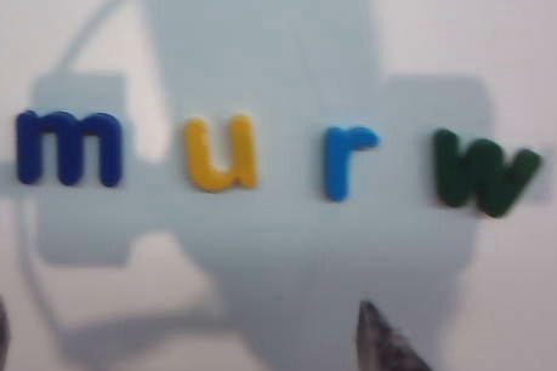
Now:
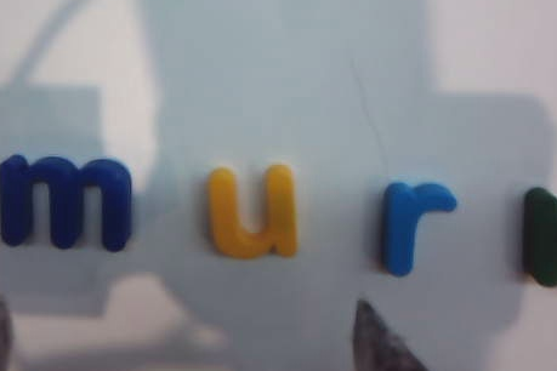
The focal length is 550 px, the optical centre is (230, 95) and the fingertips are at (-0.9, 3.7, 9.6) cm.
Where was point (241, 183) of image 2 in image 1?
[211, 130]
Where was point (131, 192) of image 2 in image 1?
[122, 138]
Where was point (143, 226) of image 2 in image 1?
[136, 168]
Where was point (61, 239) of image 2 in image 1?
[66, 178]
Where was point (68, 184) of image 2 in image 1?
[72, 132]
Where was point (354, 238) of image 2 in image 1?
[302, 173]
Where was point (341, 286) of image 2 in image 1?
[293, 211]
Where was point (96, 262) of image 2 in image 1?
[96, 199]
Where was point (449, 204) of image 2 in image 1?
[373, 141]
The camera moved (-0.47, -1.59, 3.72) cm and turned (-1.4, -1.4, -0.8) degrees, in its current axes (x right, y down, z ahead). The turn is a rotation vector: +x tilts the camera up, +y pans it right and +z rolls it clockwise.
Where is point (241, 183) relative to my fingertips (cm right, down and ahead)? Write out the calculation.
In image 1: (211, 130)
Lens distortion: small
Without the rotation = (211, 130) rotated by (1.4, 1.4, 0.8) degrees = (224, 116)
Shift in y = 116 − 183 = -67 px
Pixels from centre = 116 − 95 = 21 px
Depth = (focal length × move down − pixels from centre × move ahead) / shift = (550 × (-1.59) − 21 × 3.72) / (-67) = (-874.5 − 78.12) / (-67) = -952.62 / (-67) = 14.2 cm
Right of the camera = (x − centre x) × depth / focal length = (241 − 230) × 14.2 / 550 = 0.3 cm
Down from the camera = (y − centre y) × depth / focal length = (183 − 95) × 14.2 / 550 = 2.3 cm
From the fingertips = (right, down, depth) − fingertips = (0.3, 2.3, 14.2) − (-0.9, 3.7, 9.6) = (1.2, -1.4, 4.6) cm
Between the fingers? no
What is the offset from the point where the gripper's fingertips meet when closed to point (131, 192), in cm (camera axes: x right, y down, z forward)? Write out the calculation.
In image 1: (122, 138)
Lens distortion: small
Without the rotation = (122, 138) rotated by (1.4, 1.4, 0.8) degrees = (136, 123)
Shift in y = 123 − 192 = -69 px
Pixels from centre = 123 − 95 = 28 px
Depth = (focal length × move down − pixels from centre × move ahead) / shift = (550 × (-1.59) − 28 × 3.72) / (-69) = (-874.5 − 104.16) / (-69) = -978.66 / (-69) = 14.2 cm
Right of the camera = (x − centre x) × depth / focal length = (131 − 230) × 14.2 / 550 = -2.6 cm
Down from the camera = (y − centre y) × depth / focal length = (192 − 95) × 14.2 / 550 = 2.5 cm
From the fingertips = (right, down, depth) − fingertips = (-2.6, 2.5, 14.2) − (-0.9, 3.7, 9.6) = (-1.7, -1.2, 4.6) cm
Between the fingers? no
